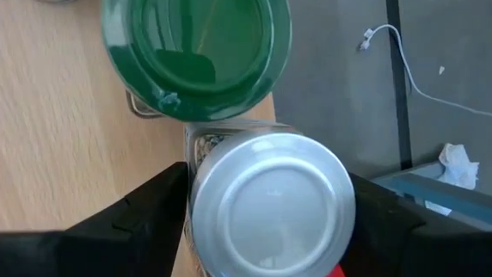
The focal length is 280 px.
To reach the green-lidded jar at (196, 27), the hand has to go left.
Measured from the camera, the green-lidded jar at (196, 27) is 6.3 cm away.
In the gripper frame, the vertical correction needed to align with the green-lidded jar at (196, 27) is 5.5 cm up.
